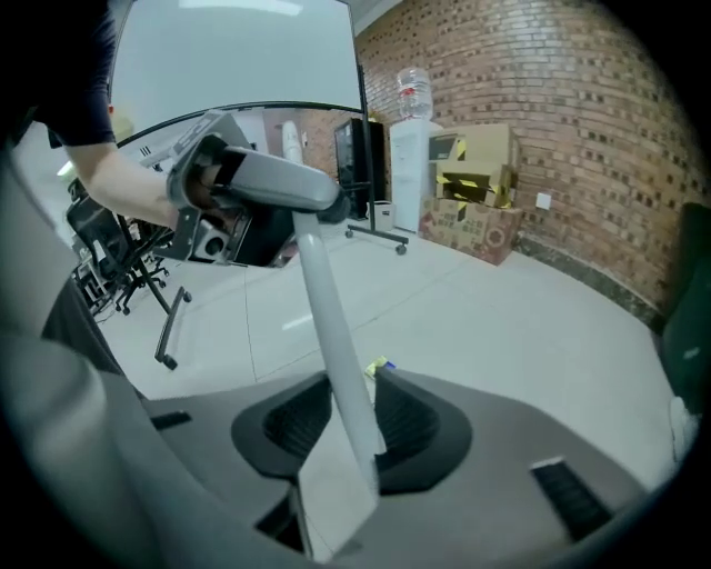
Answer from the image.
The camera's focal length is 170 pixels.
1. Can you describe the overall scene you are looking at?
I see an indoor room with a pale, shiny floor, a brick wall and a large board or screen on a wheeled stand. A water dispenser and stacked cardboard boxes stand near the wall, and office chairs are visible on the left. A person's arm reaches in from the left towards a grey device, with parts of my gripper in the foreground.
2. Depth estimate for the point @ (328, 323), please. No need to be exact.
10 cm
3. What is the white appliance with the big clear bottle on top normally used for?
It is used for dispensing drinking water.
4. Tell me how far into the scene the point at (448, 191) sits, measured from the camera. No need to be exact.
81 cm
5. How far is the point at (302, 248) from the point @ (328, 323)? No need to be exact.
5 cm
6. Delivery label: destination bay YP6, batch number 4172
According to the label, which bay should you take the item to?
Bay YP6
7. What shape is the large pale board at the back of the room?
Rectangular
